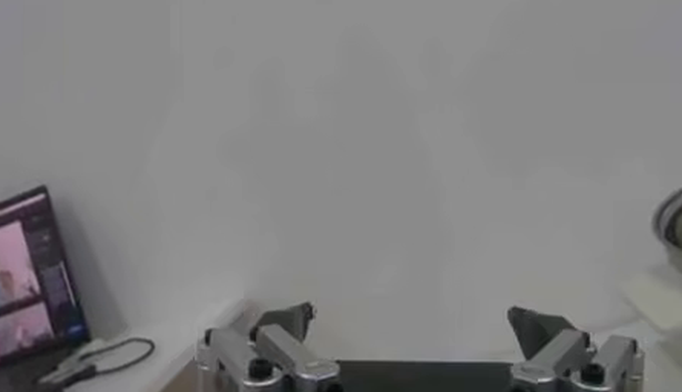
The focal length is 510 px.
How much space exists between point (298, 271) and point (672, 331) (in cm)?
54.4

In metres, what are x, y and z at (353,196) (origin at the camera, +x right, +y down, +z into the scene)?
(0.019, 0.001, 0.721)

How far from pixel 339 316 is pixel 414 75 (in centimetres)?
36.3

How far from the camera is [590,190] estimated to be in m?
0.633

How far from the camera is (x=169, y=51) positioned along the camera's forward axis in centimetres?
76.5

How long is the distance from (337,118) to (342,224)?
0.150m

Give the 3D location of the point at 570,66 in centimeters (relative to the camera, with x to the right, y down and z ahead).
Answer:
(29.6, -16.6, 61.8)

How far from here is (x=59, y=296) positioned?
0.829 meters

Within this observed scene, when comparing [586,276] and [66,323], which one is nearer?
[586,276]

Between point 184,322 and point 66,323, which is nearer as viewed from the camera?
point 184,322

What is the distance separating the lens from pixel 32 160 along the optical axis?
855 mm

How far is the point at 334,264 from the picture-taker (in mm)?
742

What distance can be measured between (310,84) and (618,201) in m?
0.446

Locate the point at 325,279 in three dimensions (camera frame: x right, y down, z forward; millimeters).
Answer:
(-21, 122, 749)

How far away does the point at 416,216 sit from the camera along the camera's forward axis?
701 millimetres

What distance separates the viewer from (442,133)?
2.215ft

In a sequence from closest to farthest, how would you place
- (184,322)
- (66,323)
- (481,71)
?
(481,71)
(184,322)
(66,323)

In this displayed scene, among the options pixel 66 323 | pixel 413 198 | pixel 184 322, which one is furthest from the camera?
pixel 66 323

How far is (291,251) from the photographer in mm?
758

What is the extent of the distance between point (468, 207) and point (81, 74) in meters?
0.617

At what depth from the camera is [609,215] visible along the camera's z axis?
63.1cm

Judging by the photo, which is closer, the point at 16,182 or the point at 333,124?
the point at 333,124

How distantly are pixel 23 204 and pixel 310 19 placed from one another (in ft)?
1.774
